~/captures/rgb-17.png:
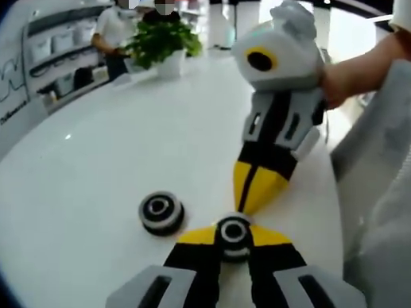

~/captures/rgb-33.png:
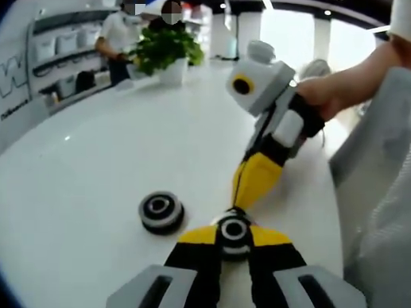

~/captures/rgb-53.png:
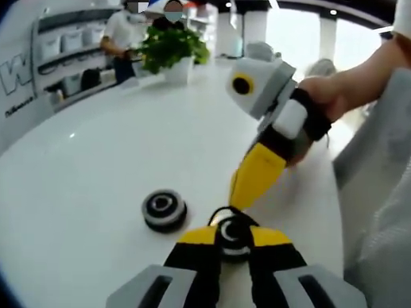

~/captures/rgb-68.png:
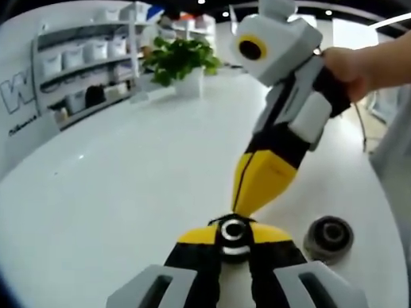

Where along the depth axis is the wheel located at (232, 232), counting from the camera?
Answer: Roughly 0.123 metres.
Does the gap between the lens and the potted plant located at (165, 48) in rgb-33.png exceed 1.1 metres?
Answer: No.
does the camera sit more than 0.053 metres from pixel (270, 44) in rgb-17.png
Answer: Yes.
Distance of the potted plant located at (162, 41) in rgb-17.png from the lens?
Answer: Maybe 0.583 metres.
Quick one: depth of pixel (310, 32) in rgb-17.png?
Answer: Approximately 0.093 metres.
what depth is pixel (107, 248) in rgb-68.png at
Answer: Somewhere near 0.131 metres.
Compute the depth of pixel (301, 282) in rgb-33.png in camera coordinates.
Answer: 0.046 metres.
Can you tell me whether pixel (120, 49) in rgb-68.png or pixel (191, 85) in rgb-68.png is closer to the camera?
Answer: The closer one is pixel (191, 85) in rgb-68.png.
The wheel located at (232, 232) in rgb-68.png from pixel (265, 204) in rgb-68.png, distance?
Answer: The distance is about 0.041 metres.
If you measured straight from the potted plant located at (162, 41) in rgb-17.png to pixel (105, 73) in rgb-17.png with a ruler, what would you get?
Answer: The distance is about 2.000 metres.
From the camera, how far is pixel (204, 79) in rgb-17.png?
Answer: Roughly 0.650 metres from the viewpoint.
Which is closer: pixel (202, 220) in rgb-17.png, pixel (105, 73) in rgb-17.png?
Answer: Pixel (202, 220) in rgb-17.png is in front.
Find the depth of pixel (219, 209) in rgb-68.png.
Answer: About 0.165 metres from the camera.
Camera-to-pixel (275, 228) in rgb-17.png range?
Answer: 0.134 metres or so.
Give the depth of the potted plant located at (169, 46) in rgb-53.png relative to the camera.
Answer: It's about 0.613 metres away.
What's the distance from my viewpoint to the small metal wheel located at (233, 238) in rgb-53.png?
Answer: It's roughly 0.112 metres from the lens.
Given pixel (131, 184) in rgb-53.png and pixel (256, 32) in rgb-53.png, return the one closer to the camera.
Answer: Should be pixel (131, 184) in rgb-53.png.
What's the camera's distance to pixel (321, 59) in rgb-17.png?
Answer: Looks like 0.109 metres.
